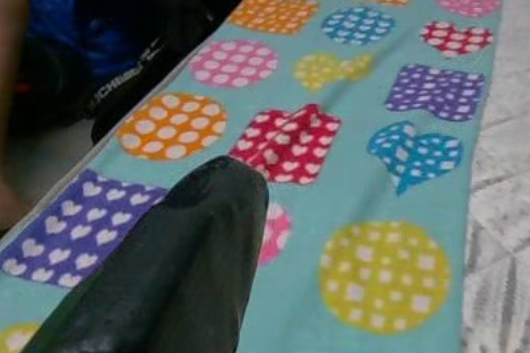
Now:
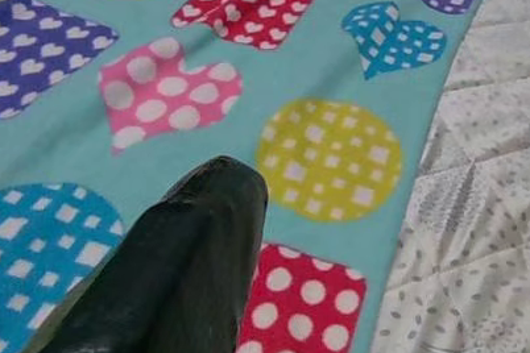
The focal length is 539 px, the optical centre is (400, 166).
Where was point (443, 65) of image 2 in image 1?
[465, 168]
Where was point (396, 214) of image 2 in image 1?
[453, 315]
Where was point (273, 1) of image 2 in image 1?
[303, 139]
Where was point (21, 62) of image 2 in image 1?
[97, 234]
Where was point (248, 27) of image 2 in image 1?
[286, 166]
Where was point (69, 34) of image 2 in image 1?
[133, 201]
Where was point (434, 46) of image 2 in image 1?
[453, 153]
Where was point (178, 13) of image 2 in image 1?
hidden
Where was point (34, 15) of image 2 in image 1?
[101, 189]
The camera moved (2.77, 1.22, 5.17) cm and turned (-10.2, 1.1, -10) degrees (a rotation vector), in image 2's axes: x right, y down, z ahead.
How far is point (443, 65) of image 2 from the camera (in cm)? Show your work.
Same point in image 1: (465, 168)
Lens distortion: small
Without the rotation = (465, 168) rotated by (10.2, -1.1, 10) degrees = (462, 82)
Disparity in x = 462 - 443 = 19 px
Pixels from centre = 462 - 400 = 62 px
Depth = (focal length * move right - pixels from centre * move ahead) / disparity = (539 * 2.77 - 62 * 5.17) / 19 = (1493.03 - 320.54) / 19 = 1172.49 / 19 = 61.7 cm
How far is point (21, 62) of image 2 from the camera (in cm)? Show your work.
Same point in image 1: (97, 234)
Lens distortion: small
Without the rotation = (97, 234) rotated by (10.2, -1.1, 10) degrees = (84, 83)
Disparity in x = 84 - 21 = 63 px
Pixels from centre = 84 - 400 = -316 px
Depth = (focal length * move right - pixels from centre * move ahead) / disparity = (539 * 2.77 - (-316) * 5.17) / 63 = (1493.03 - (-1633.72)) / 63 = 3126.75 / 63 = 49.6 cm
